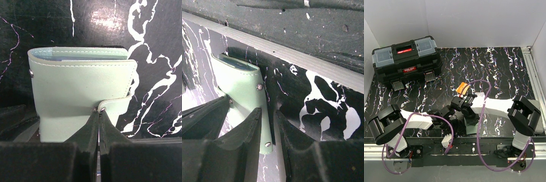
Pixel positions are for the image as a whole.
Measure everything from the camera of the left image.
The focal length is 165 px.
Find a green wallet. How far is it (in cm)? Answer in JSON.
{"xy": [80, 87], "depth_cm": 12.8}
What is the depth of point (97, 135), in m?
0.095
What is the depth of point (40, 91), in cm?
12.8
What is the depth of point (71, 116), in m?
0.154
